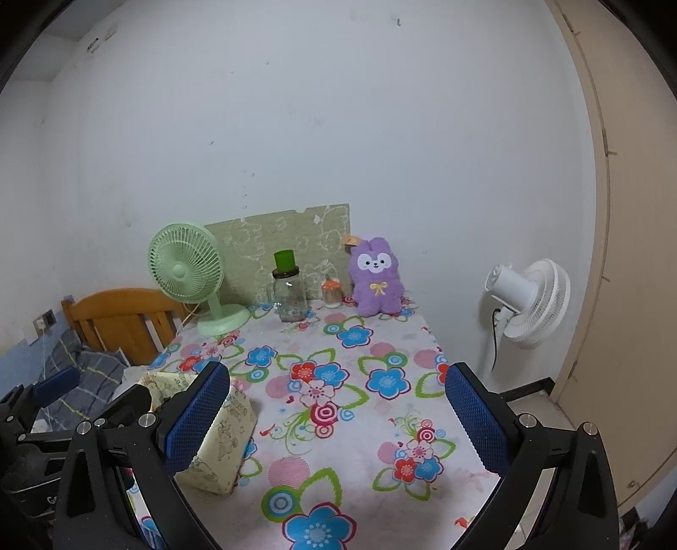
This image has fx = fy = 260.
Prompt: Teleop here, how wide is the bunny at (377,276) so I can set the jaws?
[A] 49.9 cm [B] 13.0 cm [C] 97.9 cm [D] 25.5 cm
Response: B

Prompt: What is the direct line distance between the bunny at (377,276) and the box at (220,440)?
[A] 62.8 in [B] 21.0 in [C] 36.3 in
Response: B

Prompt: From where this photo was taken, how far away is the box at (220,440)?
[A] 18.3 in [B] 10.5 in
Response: B

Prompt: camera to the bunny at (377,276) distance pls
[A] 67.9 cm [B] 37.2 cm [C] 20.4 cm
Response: A

